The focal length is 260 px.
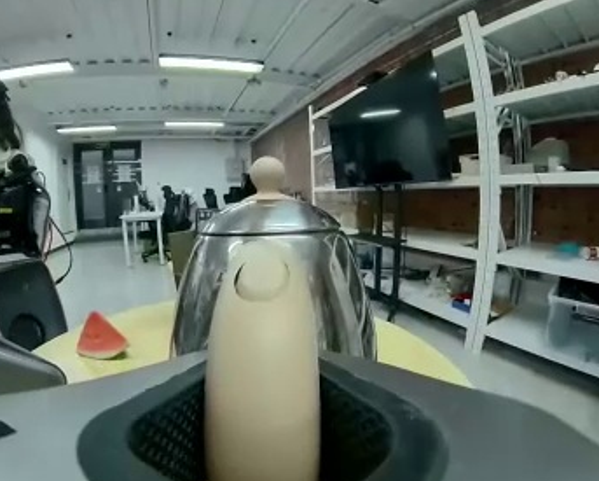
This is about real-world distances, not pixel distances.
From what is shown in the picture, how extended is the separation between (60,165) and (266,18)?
16.995ft

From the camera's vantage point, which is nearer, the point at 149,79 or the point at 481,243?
the point at 481,243

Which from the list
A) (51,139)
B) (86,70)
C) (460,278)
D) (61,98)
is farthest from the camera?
(51,139)

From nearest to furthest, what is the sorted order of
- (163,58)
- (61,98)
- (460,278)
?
(460,278) < (163,58) < (61,98)

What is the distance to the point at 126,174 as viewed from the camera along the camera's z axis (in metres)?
4.630

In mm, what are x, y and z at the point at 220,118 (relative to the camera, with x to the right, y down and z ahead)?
(-1554, -2465, 4807)

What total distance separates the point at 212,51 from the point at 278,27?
0.962 meters

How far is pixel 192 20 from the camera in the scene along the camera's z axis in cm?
209.9

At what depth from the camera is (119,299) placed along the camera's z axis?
2.289 metres

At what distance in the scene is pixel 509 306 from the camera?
151.1 cm

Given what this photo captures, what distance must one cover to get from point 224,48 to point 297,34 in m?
0.947

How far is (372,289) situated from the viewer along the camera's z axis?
2.179 meters

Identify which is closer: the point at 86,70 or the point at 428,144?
the point at 428,144

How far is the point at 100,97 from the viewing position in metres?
3.392

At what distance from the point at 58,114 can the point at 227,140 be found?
3578 mm

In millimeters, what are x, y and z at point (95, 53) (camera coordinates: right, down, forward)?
(-2487, -2307, 2217)

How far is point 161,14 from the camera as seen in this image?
1911 mm

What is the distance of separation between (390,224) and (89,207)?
574.1 centimetres

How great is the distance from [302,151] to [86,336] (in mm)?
4466

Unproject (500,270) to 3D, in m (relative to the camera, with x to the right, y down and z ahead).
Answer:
(1.494, 0.238, 1.749)

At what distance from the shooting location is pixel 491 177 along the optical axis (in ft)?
4.173

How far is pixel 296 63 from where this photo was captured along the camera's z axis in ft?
11.021

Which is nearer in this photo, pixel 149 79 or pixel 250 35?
pixel 250 35
